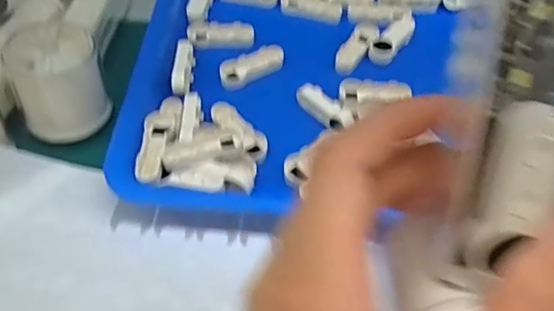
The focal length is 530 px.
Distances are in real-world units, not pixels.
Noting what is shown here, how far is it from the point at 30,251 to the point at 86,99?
4.01 inches

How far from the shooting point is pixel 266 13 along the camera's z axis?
1.425ft

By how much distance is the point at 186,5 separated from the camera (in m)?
0.42

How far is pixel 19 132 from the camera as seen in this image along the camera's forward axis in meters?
0.35

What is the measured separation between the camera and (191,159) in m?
0.33

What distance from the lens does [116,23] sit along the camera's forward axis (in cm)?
40.4

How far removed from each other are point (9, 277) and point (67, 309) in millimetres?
38

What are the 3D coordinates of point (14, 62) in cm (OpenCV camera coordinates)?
(-15.9, -5.6, 31.9)

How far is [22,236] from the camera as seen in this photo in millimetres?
303

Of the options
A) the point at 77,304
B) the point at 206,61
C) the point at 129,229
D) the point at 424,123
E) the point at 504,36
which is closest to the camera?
the point at 504,36

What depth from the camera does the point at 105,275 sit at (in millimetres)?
300

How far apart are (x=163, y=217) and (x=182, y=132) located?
0.181 ft

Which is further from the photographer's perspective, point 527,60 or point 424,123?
point 424,123

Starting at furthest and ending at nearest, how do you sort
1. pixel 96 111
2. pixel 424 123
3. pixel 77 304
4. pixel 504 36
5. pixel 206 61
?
pixel 206 61
pixel 96 111
pixel 77 304
pixel 424 123
pixel 504 36

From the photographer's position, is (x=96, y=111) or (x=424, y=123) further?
(x=96, y=111)

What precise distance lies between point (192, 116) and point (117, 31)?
0.387 feet

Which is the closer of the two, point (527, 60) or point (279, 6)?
point (527, 60)

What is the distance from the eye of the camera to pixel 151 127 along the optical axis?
34.1 cm

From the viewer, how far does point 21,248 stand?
299 millimetres

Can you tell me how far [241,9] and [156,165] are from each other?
175 millimetres

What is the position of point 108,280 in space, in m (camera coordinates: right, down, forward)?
(-0.096, 0.071, 0.299)

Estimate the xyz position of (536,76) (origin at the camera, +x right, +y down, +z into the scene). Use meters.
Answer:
(0.061, -0.019, 0.123)

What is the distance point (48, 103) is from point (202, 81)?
4.22 inches
